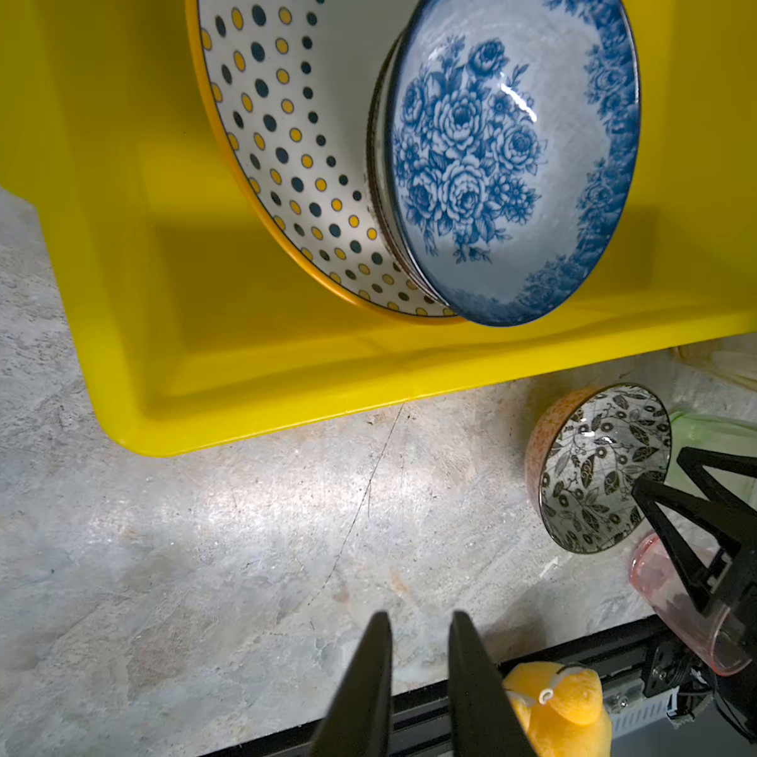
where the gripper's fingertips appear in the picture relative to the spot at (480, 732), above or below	above
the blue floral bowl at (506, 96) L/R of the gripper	right
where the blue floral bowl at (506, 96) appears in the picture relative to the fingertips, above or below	above
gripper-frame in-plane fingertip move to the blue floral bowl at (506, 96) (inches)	1.6 to the right, 4.4 up
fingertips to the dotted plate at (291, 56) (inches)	8.3
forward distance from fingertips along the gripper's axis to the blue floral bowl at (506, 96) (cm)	15.3
